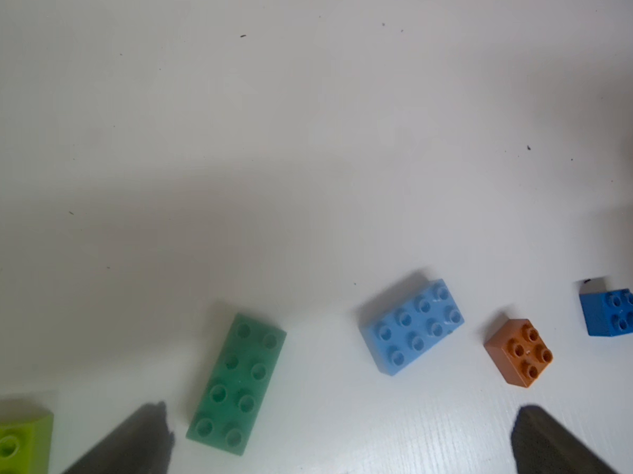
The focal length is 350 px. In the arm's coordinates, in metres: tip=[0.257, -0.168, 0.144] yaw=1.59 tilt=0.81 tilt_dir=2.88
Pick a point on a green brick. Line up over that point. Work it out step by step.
Green brick: at (236, 384)
Spot straight below the gripper: (282, 376)
Offset right in the picture: about -0.027 m
Offset up in the picture: about -0.001 m
Picture right, in the arm's axes = (cos(yaw), sin(yaw)) = (cos(1.59), sin(1.59)) = (-0.019, 1.000)
Picture up, in the arm's axes = (-sin(yaw), cos(yaw)) = (-1.000, -0.019)
Move = offset right * picture right + offset up * picture up = -0.027 * (-0.019, 1.000) + (-0.001) * (-1.000, -0.019) = (0.002, -0.027) m
Goal = tip + move = (0.257, -0.168) + (0.002, -0.027) = (0.259, -0.195) m
Length of the move = sqrt(0.002^2 + (-0.027)^2) = 0.027 m
Lined up before moving (within 0.02 m)? 0.027 >= 0.02, so no
